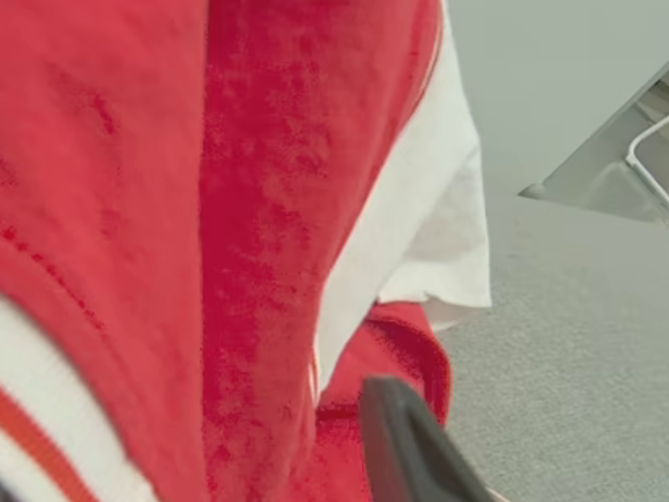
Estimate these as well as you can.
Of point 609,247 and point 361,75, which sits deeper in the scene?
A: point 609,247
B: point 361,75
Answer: A
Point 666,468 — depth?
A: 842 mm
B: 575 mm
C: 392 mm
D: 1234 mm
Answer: C
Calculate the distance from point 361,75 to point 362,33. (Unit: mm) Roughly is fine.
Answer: 6 mm.
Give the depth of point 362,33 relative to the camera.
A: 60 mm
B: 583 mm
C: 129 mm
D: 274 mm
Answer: C
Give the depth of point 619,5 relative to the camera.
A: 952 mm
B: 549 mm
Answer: A
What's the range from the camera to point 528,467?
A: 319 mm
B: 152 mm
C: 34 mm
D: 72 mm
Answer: A
